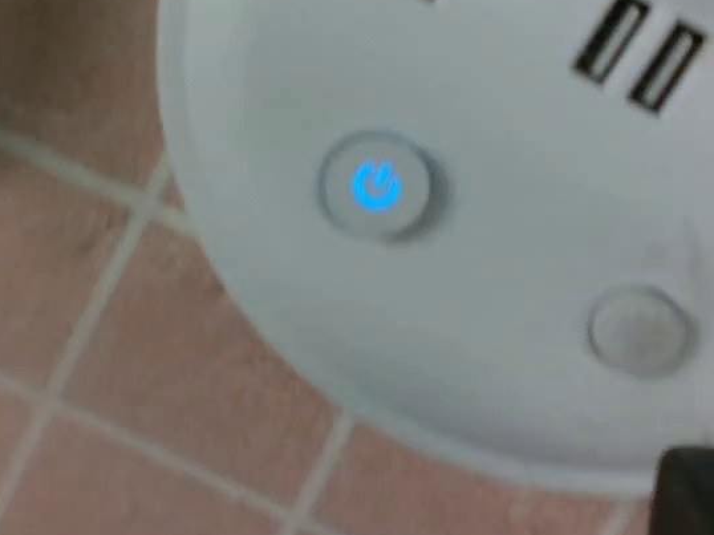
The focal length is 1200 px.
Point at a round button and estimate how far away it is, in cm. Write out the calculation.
Position in the image: (378, 182)
Opposite edges: (322, 178), (431, 193)
Apparent size = √((431 − 322)² + (193 − 178)²) = 110 px
Actual size ≈ 1.5 cm
Depth = focal length × actual size ÷ apparent size = 1200 × 1.5 ÷ 110 = 16.4 cm
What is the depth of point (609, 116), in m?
0.17
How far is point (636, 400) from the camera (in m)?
0.17
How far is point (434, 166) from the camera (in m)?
0.17
